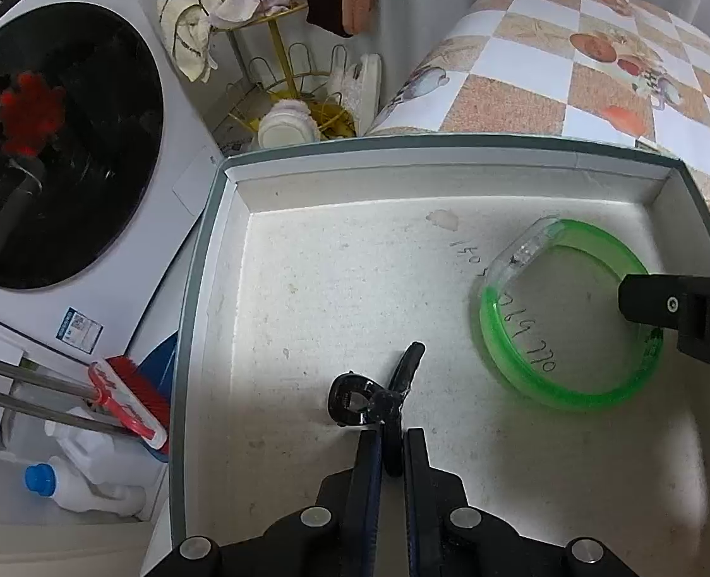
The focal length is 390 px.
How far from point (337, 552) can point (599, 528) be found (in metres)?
0.103

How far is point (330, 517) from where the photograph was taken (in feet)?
0.226

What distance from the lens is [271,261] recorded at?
0.550ft

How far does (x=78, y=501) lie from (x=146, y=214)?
59.3 cm

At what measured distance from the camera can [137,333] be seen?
0.830 m

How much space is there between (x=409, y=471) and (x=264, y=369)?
0.249ft

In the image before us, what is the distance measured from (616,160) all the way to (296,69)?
1018 millimetres

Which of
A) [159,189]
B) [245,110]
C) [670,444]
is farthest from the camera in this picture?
[245,110]

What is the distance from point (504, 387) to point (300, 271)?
0.306ft

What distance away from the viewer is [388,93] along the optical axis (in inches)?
35.21

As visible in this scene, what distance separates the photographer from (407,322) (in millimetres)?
145

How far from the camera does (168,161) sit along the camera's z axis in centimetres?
75.4

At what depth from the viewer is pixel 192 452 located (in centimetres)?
11.3

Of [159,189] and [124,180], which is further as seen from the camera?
[159,189]

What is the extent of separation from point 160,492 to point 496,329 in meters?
0.842

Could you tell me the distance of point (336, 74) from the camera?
813 mm

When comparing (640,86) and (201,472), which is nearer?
(201,472)

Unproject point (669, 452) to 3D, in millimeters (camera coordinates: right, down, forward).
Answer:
(122, 60, 105)

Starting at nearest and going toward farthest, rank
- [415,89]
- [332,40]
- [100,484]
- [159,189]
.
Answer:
[415,89] < [100,484] < [159,189] < [332,40]

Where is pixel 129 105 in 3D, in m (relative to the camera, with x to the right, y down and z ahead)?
(-0.431, -0.358, 0.592)

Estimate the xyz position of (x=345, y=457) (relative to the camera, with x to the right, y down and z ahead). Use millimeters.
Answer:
(-4, 58, 126)

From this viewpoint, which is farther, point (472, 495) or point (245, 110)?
point (245, 110)

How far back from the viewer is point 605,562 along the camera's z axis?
1.80 inches
